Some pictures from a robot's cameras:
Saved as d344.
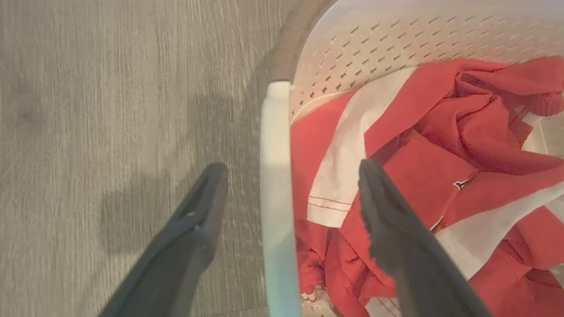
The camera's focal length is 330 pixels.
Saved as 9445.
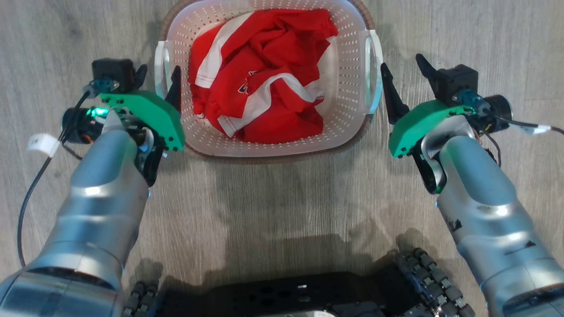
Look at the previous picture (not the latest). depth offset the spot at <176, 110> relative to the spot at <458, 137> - 0.047 metres
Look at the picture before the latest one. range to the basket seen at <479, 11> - 0.187 metres
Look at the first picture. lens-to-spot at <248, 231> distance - 0.273 metres
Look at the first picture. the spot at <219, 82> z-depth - 0.277 metres
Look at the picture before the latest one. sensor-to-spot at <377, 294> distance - 0.219 metres
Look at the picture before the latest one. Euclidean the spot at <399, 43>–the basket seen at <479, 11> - 0.051 metres
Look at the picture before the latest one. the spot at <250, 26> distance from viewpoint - 0.282 metres
